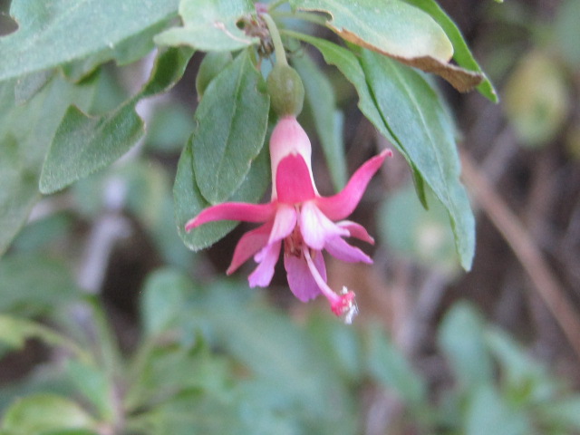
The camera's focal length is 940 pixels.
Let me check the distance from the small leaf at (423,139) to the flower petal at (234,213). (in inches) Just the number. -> 0.9
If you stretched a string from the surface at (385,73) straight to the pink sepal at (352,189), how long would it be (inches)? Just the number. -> 0.6
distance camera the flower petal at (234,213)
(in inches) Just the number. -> 3.7
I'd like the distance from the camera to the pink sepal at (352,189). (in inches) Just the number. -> 3.8
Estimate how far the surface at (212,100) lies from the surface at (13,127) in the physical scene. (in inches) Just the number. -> 1.0
